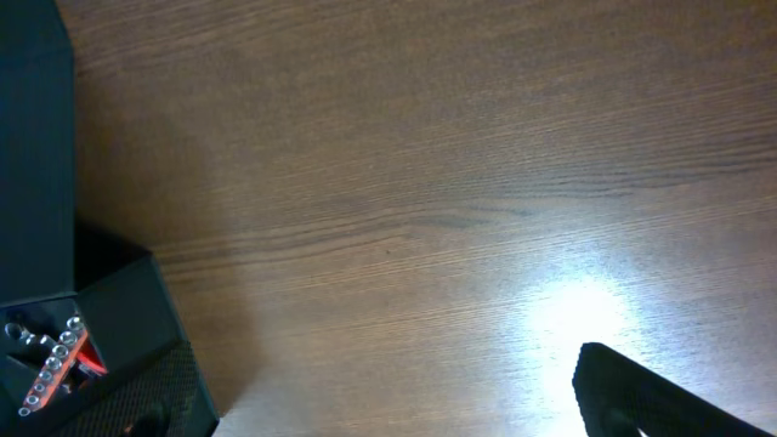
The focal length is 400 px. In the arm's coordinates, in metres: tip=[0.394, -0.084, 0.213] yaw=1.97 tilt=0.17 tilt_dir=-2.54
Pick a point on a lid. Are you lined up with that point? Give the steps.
Lid: at (37, 54)
Spot straight below the gripper: (396, 188)
Error right in the image ≈ -0.267 m
Error up in the image ≈ 0.097 m
Image right, in the arm's axes = (cos(yaw), sin(yaw)) = (cos(1.97), sin(1.97)) = (-0.389, 0.921)
Image up, in the arm's axes = (-sin(yaw), cos(yaw)) = (-0.921, -0.389)
Move = error right × image right + error up × image up = -0.267 × (-0.389, 0.921) + 0.097 × (-0.921, -0.389) = (0.015, -0.284) m
New position = tip + move = (0.394, -0.084) + (0.015, -0.284) = (0.409, -0.368) m
Distance to move = √(0.015² + (-0.284)²) = 0.284 m
Lined up (within 0.02 m)? 0.284 ≥ 0.02, so no
